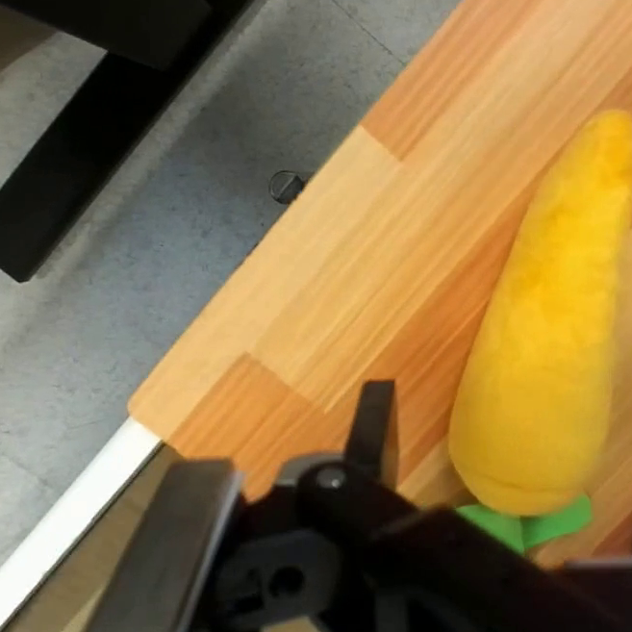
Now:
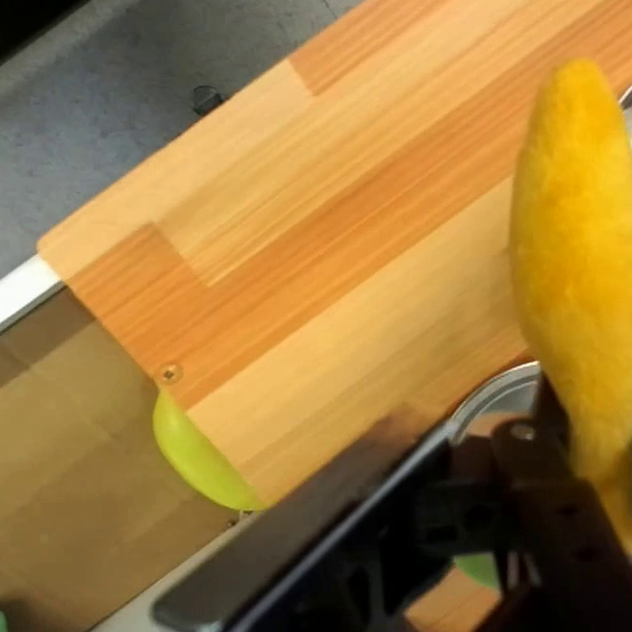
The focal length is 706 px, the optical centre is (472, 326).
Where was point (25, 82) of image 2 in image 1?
[124, 203]
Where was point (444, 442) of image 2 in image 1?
on the gripper
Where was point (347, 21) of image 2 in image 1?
[421, 61]
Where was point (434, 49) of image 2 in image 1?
[532, 66]
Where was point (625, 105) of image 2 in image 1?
out of view
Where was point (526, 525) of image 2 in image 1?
on the gripper
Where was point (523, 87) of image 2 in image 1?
out of view
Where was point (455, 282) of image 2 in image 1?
[614, 342]
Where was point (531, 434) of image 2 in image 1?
on the gripper
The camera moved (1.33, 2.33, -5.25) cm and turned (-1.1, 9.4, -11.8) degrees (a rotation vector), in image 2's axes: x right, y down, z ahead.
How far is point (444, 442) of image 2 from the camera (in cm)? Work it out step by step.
Match in image 1: it moves with the camera, so can't triangulate
Estimated depth: about 13.0 cm
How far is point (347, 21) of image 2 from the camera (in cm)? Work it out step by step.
Match in image 1: (421, 61)
Lens distortion: small
Without the rotation = (421, 61) rotated by (1.1, -9.4, 11.8) degrees = (361, 23)
Disparity in x = 361 - 347 = 14 px
Pixels from centre = 361 - 472 = -111 px
Depth = (focal length * move right - pixels from centre * move ahead) / disparity = (706 * 1.33 - (-111) * (-5.25)) / 14 = (938.98 - 582.75) / 14 = 356.23 / 14 = 25.4 cm
